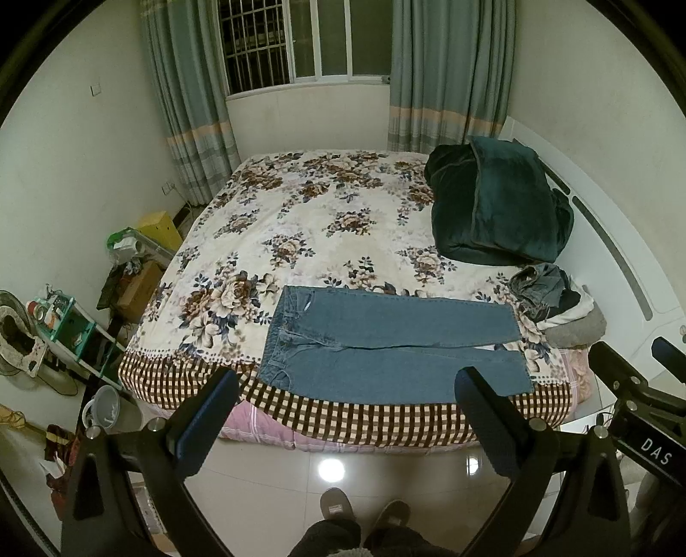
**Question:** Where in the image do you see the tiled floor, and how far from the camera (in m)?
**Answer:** <275, 484>, 0.91 m

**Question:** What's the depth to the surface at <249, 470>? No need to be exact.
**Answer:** 0.94 m

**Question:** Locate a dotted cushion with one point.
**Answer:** Not in the image

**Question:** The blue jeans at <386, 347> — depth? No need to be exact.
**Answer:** 0.80 m

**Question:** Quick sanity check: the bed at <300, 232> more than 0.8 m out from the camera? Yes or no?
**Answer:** Yes

